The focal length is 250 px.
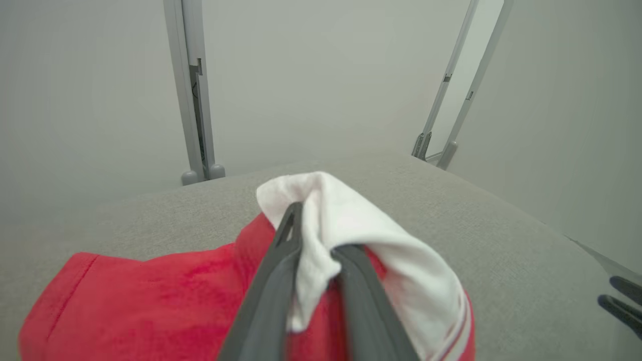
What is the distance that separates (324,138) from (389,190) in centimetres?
49.3

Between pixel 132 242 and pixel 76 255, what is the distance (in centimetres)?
4.5

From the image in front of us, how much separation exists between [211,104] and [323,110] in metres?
0.35

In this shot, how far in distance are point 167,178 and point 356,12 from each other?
27.06 inches

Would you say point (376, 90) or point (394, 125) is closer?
point (376, 90)

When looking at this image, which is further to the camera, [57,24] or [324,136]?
[324,136]

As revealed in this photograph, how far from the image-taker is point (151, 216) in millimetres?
280

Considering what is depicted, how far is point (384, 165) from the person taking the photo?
53.7cm

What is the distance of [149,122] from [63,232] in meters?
0.36

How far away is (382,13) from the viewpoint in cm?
73.1

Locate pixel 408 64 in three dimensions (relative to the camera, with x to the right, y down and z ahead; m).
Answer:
(0.333, -0.480, 0.910)

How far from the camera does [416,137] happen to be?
1222mm

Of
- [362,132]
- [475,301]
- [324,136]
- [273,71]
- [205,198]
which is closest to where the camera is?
[475,301]

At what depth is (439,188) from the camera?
49.2 centimetres

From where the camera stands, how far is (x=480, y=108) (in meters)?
0.89

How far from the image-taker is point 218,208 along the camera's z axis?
12.18 inches

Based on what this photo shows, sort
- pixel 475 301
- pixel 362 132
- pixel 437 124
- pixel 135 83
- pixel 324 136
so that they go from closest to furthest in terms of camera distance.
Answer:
pixel 475 301 → pixel 135 83 → pixel 324 136 → pixel 362 132 → pixel 437 124

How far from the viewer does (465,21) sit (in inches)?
35.49

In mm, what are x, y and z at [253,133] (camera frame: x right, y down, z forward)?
(-193, -169, 706)

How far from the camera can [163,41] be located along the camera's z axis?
472 mm

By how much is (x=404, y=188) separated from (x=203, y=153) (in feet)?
1.69

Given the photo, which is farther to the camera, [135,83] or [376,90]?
[376,90]

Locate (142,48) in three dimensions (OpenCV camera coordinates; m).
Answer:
(-0.342, -0.278, 0.456)
